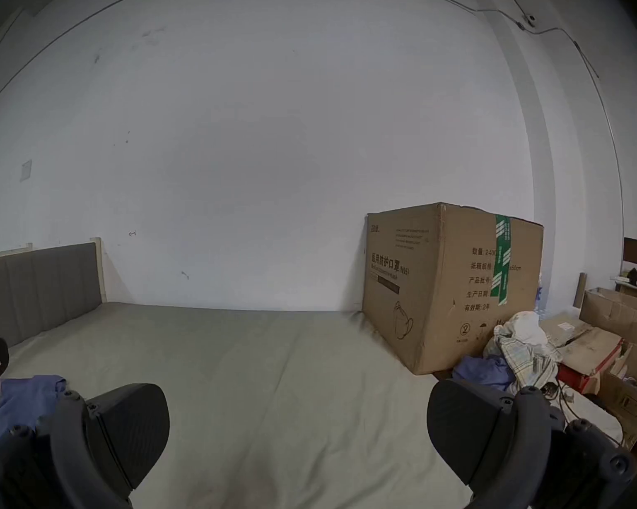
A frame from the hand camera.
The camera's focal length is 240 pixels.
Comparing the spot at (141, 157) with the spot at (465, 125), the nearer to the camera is the spot at (141, 157).
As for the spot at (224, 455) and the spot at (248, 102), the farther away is the spot at (248, 102).
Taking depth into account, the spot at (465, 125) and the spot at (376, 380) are 1531 mm apart.
